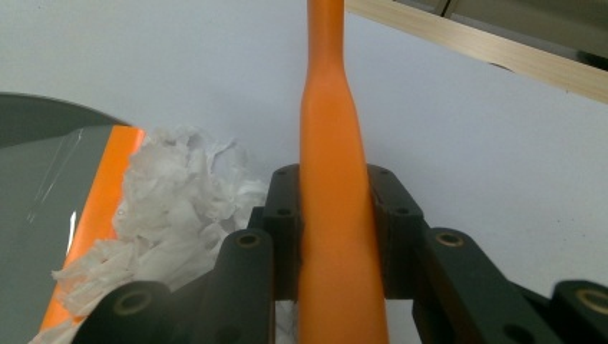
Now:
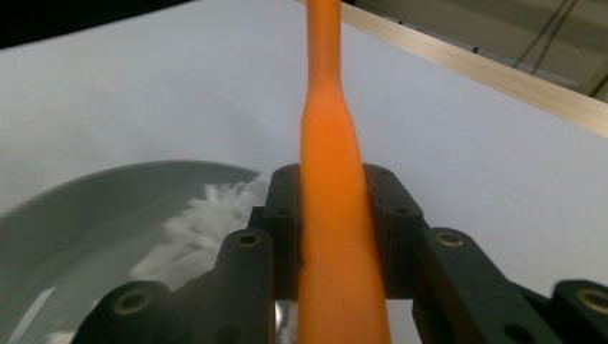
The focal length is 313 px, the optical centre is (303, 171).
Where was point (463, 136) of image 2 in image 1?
[281, 43]
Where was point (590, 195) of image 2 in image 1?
[379, 75]
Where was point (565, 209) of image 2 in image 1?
[359, 88]
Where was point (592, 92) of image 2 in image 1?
[442, 14]
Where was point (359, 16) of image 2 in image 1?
out of view
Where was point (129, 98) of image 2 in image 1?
out of view
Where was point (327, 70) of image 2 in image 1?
moved
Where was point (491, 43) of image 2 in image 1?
out of view
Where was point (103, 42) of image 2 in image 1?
out of view
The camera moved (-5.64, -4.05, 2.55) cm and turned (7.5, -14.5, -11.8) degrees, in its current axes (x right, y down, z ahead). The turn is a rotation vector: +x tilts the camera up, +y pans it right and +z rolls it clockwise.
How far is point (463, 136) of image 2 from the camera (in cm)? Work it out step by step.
Match in image 1: (281, 43)
Lens distortion: small
Corrected for the turn = (281, 43) rotated by (-7.5, 14.5, 11.8) degrees = (382, 92)
Parallax in x = 382 − 463 = -81 px
Pixels from centre = 382 − 303 = 79 px
Depth = (focal length × move right − pixels from centre × move ahead) ÷ parallax = (313 × (-5.64) − 79 × 2.55) ÷ (-81) = (-1765.32 − 201.45) ÷ (-81) = -1966.77 ÷ (-81) = 24.3 cm
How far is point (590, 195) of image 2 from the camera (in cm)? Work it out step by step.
Match in image 1: (379, 75)
Lens distortion: small
Corrected for the turn = (379, 75) rotated by (-7.5, 14.5, 11.8) degrees = (482, 138)
Parallax in x = 482 − 590 = -108 px
Pixels from centre = 482 − 303 = 179 px
Depth = (focal length × move right − pixels from centre × move ahead) ÷ parallax = (313 × (-5.64) − 179 × 2.55) ÷ (-108) = (-1765.32 − 456.45) ÷ (-108) = -2221.77 ÷ (-108) = 20.6 cm
